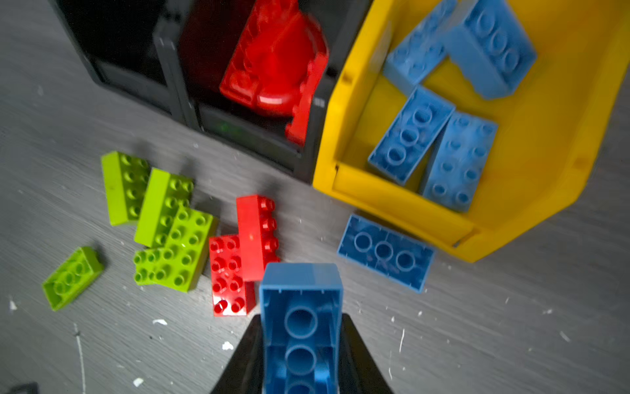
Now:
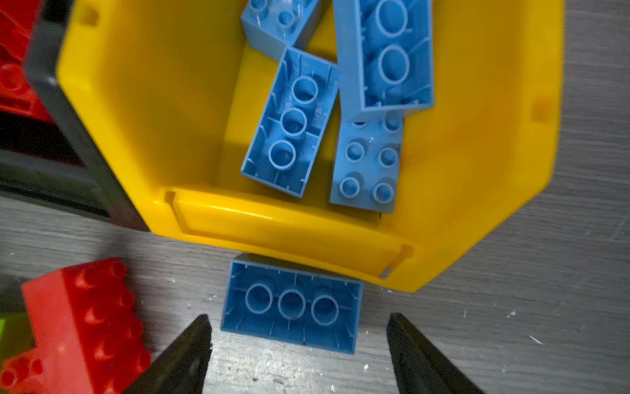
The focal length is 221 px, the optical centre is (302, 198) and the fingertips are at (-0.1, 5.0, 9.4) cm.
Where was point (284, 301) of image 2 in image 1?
[378, 248]
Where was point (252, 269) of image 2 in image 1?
[362, 223]
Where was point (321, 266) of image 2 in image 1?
[412, 230]
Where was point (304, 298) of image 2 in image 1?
[392, 250]
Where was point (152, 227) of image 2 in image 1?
[314, 182]
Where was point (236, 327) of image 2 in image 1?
[345, 255]
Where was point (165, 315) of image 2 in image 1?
[291, 241]
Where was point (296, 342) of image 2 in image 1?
[382, 275]
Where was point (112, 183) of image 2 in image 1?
[310, 155]
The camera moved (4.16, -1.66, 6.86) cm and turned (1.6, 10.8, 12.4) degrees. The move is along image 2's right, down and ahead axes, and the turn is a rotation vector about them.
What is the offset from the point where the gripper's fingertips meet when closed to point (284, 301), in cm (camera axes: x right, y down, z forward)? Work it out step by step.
Match in image 1: (378, 248)
Lens distortion: small
Without the rotation = (378, 248) rotated by (-1.6, -10.8, -12.4) degrees = (343, 239)
Disparity in y = 239 - 301 = -62 px
Pixels from centre = 239 - 198 = 41 px
Depth = (focal length × move down - pixels from centre × move ahead) / disparity = (221 × (-1.66) - 41 × 6.86) / (-62) = (-366.86 - 281.26) / (-62) = -648.12 / (-62) = 10.5 cm
Right of the camera ≈ -0.8 cm
Down from the camera ≈ 4.6 cm
From the fingertips = (right, down, depth) - fingertips = (-0.8, 4.6, 10.5) - (-0.1, 5.0, 9.4) = (-0.7, -0.4, 1.1) cm
Would closing now pinch that exact spot? maybe
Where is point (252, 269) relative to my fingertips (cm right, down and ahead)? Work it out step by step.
Match in image 1: (362, 223)
Lens distortion: small
Without the rotation = (362, 223) rotated by (-1.6, -10.8, -12.4) degrees = (324, 220)
Disparity in x = 324 - 252 = 72 px
Pixels from centre = 324 - 302 = 22 px
Depth = (focal length × move right - pixels from centre × move ahead) / disparity = (221 × 4.16 - 22 × 6.86) / 72 = (919.36 - 150.92) / 72 = 768.44 / 72 = 10.7 cm
Right of the camera ≈ -2.4 cm
Down from the camera ≈ 3.2 cm
From the fingertips = (right, down, depth) - fingertips = (-2.4, 3.2, 10.7) - (-0.1, 5.0, 9.4) = (-2.3, -1.8, 1.3) cm
Would closing now pinch that exact spot? no
